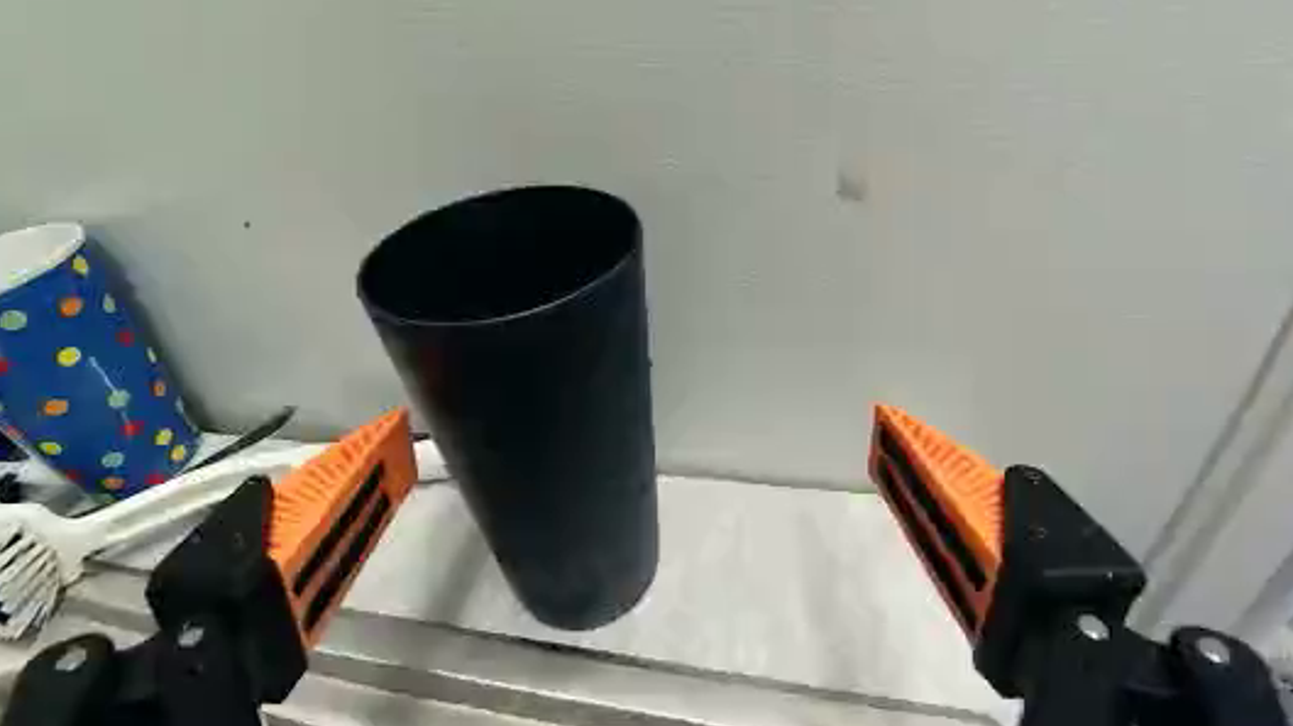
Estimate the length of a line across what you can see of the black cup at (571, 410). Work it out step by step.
Physical span ≈ 17.0 cm
Edges: (470, 199), (652, 578)
Span in pixels = √((652 − 470)² + (578 − 199)²) = 420 px
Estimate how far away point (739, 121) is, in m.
0.203
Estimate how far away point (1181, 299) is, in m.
0.202
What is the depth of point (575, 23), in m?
0.198
